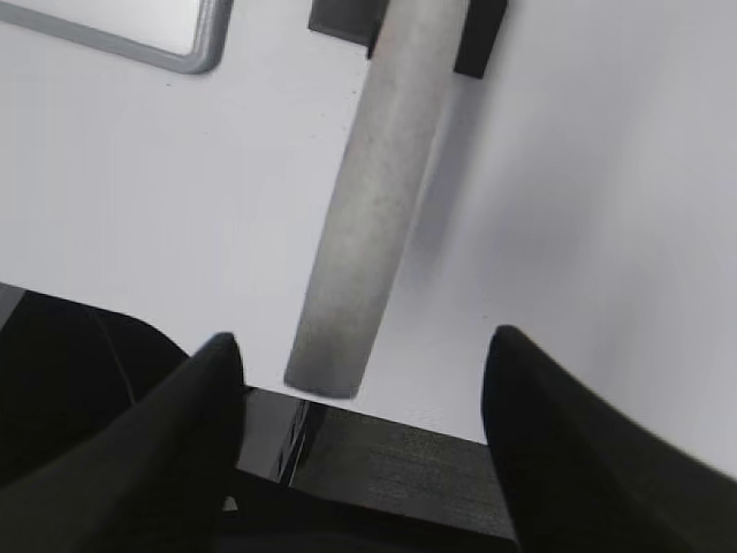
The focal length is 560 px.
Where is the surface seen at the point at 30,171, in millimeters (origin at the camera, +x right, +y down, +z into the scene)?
(-160, -40, 269)

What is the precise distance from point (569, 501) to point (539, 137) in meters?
0.21

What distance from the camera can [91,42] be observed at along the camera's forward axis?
0.794ft

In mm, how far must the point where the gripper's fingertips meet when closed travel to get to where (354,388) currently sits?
18

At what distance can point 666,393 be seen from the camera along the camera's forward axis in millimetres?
309

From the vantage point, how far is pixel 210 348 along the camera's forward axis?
10.6 cm

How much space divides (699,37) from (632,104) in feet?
0.12

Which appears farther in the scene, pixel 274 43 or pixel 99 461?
pixel 274 43

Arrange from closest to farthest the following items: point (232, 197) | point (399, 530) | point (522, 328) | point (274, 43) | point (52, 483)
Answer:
point (52, 483) → point (274, 43) → point (232, 197) → point (522, 328) → point (399, 530)

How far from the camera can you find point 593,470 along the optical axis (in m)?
0.07

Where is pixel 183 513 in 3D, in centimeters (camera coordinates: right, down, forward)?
(-2.8, 3.8, 8.5)

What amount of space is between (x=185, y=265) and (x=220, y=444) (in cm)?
19.6

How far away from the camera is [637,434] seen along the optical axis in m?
0.08

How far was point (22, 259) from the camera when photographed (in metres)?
0.29

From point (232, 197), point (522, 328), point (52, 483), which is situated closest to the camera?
point (52, 483)

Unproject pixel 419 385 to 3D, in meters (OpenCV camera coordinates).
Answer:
(0.027, 0.071, 0.309)

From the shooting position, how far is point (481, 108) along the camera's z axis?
10.03 inches

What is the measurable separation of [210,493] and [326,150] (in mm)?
188

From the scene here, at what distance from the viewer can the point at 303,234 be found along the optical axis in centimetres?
27.8

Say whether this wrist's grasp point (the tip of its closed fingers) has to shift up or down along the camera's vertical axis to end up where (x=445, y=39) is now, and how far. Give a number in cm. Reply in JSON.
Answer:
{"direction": "up", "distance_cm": 7.0}

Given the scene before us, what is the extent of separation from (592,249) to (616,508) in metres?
0.23

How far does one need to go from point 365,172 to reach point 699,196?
215mm

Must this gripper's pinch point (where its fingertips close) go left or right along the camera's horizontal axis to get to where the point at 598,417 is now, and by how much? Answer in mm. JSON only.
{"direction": "right", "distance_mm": 34}

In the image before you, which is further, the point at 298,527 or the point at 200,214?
the point at 298,527

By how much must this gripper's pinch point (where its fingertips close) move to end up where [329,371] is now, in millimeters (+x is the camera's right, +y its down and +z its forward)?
(-8, 2, 11)

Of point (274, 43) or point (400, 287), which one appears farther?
point (400, 287)

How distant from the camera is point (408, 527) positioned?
34.6 centimetres
